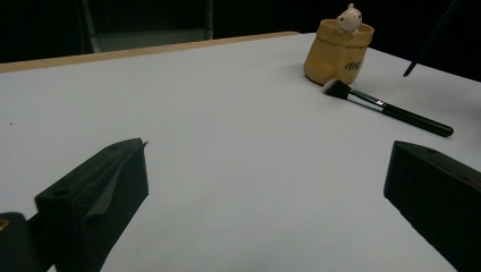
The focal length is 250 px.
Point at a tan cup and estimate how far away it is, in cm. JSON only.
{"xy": [335, 59], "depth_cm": 33.4}
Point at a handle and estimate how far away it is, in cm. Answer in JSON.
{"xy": [391, 110], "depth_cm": 30.0}
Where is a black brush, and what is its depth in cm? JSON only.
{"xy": [336, 88], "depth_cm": 32.9}
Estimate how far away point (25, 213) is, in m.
0.16
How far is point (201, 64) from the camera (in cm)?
39.7
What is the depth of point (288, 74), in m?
0.39
